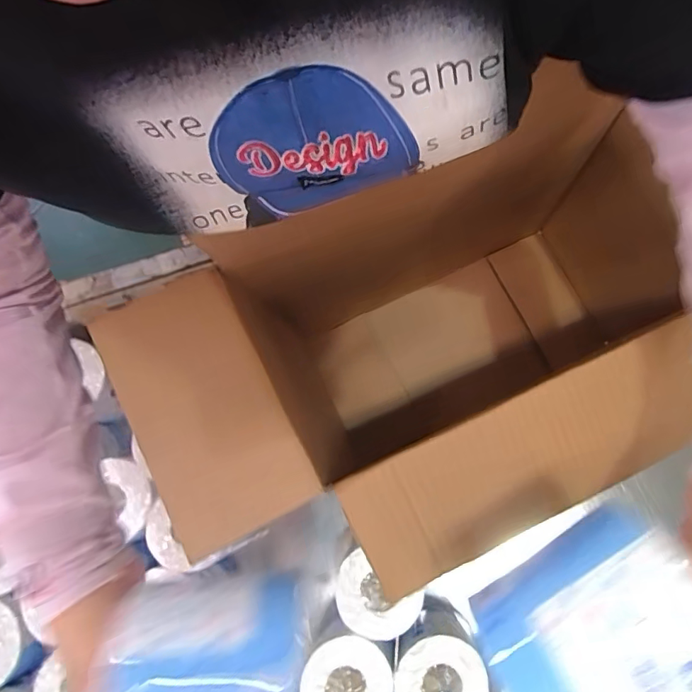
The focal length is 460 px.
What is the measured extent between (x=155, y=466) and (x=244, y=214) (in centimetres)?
18.8

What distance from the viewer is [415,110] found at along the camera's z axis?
0.198 metres

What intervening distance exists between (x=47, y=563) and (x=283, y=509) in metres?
0.148

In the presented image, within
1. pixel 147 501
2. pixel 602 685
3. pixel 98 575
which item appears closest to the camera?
pixel 602 685

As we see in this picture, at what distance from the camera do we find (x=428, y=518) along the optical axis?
0.336m

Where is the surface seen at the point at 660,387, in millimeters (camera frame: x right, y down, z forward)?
(255, 33, 339)

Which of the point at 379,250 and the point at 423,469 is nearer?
the point at 423,469

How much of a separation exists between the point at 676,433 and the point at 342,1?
1.246ft

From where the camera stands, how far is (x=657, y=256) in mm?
453

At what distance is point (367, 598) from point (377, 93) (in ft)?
1.618

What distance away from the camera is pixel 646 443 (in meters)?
0.342

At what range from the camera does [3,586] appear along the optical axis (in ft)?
1.891

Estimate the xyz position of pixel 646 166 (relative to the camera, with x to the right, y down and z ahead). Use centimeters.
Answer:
(31.4, -18.7, 43.9)

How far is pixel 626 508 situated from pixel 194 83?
0.292 m

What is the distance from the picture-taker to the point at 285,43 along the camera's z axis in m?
0.191

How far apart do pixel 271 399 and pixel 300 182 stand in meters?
0.169

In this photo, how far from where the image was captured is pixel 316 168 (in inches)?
8.78

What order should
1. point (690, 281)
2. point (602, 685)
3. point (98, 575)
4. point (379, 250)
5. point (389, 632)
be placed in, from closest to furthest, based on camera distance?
point (602, 685) < point (690, 281) < point (98, 575) < point (389, 632) < point (379, 250)

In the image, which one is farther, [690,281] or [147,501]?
[147,501]

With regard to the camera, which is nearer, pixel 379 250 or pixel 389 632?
pixel 389 632

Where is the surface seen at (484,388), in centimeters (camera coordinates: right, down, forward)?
(20.2, 6.1, 63.7)

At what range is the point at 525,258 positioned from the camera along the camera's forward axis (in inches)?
26.23

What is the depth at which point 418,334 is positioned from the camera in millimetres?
671
